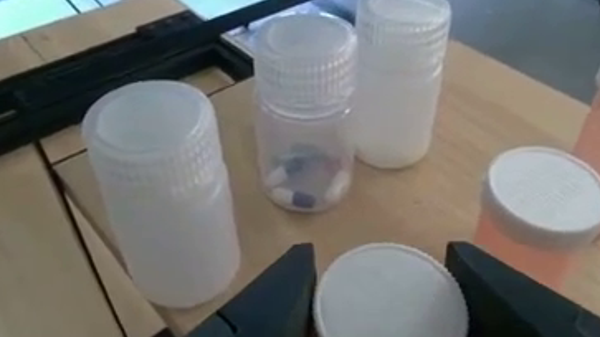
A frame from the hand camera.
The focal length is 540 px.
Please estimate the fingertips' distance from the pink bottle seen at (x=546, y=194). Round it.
0.04 m
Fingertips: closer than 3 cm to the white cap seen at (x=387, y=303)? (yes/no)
Yes
